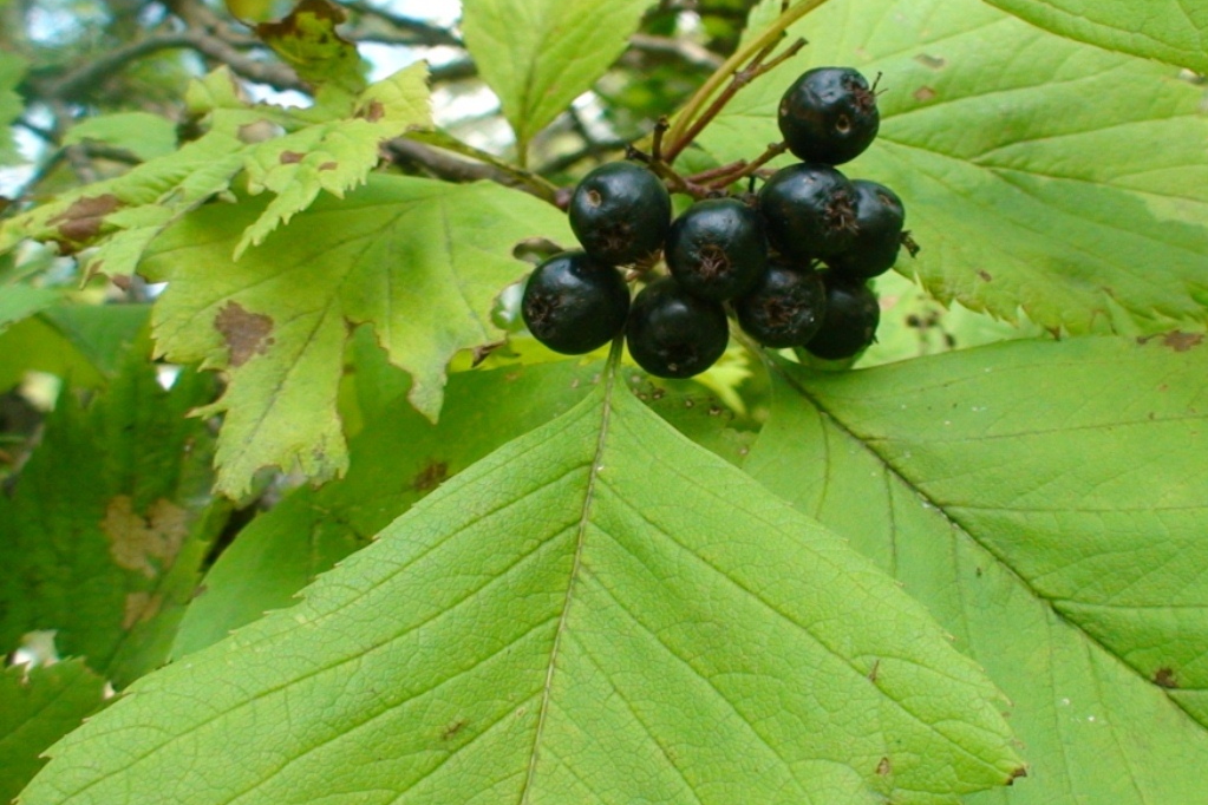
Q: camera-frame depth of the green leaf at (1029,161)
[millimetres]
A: 154 millimetres.
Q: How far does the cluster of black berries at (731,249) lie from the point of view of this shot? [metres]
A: 0.127 metres.
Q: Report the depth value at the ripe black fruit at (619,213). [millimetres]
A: 127 millimetres.
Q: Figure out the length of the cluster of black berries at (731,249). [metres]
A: 0.036 metres.
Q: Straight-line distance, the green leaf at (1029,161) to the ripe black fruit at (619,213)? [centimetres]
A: 5.2 centimetres.
